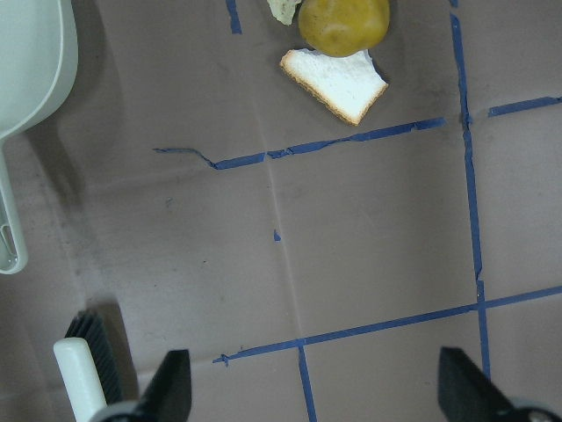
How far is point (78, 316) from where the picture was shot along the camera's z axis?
0.502m

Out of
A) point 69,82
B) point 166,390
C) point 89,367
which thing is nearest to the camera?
point 166,390

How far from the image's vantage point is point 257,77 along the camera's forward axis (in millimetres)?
452

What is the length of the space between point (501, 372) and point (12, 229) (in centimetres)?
60.6

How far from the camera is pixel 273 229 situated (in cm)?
48.9

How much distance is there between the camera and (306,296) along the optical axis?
50.9 centimetres

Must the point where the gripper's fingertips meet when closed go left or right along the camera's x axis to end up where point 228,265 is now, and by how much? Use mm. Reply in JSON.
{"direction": "left", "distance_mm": 77}

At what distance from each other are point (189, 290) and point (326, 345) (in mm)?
188

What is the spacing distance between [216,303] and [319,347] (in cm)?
14.4

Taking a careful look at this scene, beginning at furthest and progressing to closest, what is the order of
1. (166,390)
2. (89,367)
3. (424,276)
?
(424,276)
(89,367)
(166,390)

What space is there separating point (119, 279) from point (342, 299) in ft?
0.896

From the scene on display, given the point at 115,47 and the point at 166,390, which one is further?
the point at 115,47

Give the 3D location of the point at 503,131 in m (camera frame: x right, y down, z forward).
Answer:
(0.258, -0.093, 0.476)

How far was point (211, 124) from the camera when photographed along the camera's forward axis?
460 millimetres

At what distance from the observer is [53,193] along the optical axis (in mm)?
469

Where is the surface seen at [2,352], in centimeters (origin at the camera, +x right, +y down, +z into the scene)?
(-35.2, 17.7, 50.8)

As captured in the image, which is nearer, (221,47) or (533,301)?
(221,47)

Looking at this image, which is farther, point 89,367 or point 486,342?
point 486,342

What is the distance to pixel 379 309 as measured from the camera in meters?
0.517

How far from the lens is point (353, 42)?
0.402 meters

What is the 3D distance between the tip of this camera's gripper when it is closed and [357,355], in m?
0.400

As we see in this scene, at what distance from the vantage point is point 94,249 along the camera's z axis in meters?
0.484

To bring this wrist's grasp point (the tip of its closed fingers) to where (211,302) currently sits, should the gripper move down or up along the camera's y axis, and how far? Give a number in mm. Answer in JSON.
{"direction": "down", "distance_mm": 56}

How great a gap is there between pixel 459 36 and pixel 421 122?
0.101 m

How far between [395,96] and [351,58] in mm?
68

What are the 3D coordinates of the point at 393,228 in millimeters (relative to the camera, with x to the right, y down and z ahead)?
(134, 21, 495)

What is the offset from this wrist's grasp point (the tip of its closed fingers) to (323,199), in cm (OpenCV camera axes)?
(3.6, -7.2, 32.4)
